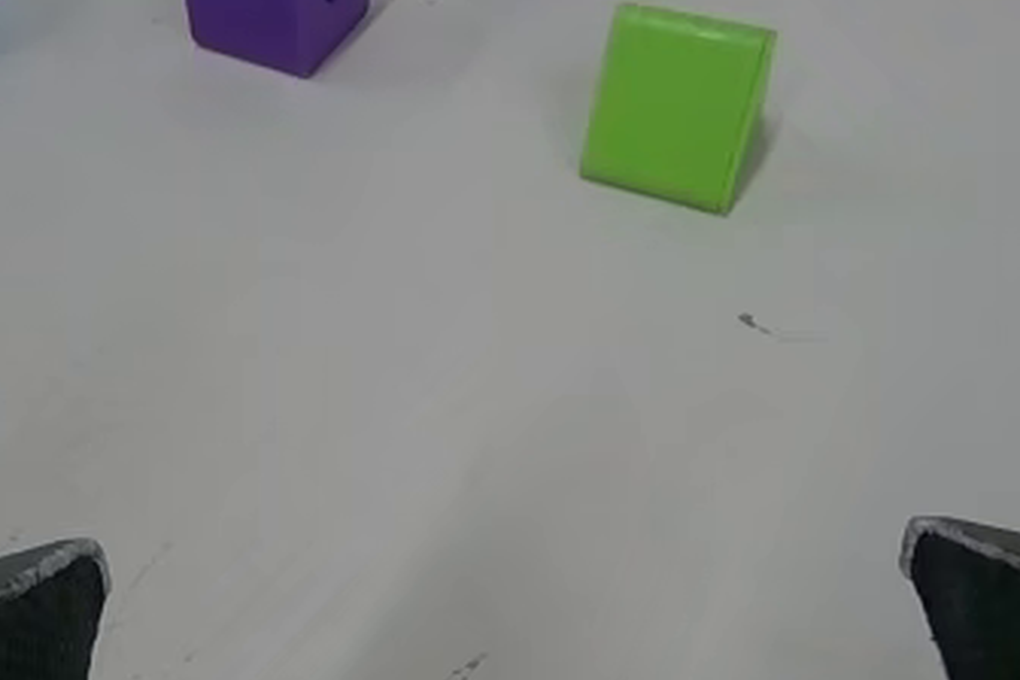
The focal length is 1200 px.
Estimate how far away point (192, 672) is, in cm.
16.2
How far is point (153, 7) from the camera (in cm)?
26.7
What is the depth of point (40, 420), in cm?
19.0
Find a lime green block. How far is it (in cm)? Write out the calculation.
Location: (681, 83)
Opposite edges: (654, 193), (698, 16)
Size in the image = √((698 - 654)² + (193 - 16)²) = 182 px
Actual size ≈ 3.2 cm
Depth = focal length · actual size / size in the image = 1200 · 3.2 / 182 = 21.1 cm
